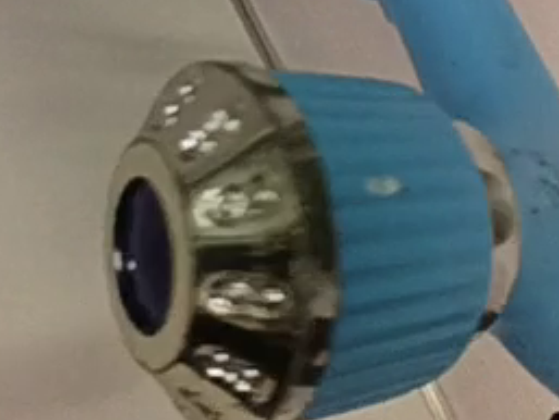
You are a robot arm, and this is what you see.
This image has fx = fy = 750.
Q: In this photo, does the spot at (5, 105) lie less than 100 centimeters from the point the shot was taken from?
A: yes
Q: Which of these is closer to the viewer: the spot at (262, 307) or the spot at (98, 66)? Tell me briefly.
A: The spot at (262, 307) is nearer the lens.
Q: What is the direct line distance between the spot at (103, 334) and the spot at (518, 320) (cm)? Tell me briefly.
A: About 34.0 centimeters, straight-line.
Q: depth of the spot at (103, 334)
Report lengths in cm. Tell me briefly.
A: Looks like 40.5 centimeters.
Q: So how far away from us is the spot at (518, 320) in this picture (cm)? Tell me briefly.
A: I'd say 9.5 centimeters.
Q: Please tell me the depth of the spot at (157, 264) as seen from the camera. Report lengths in cm. Tell me briefly.
A: About 7.8 centimeters.
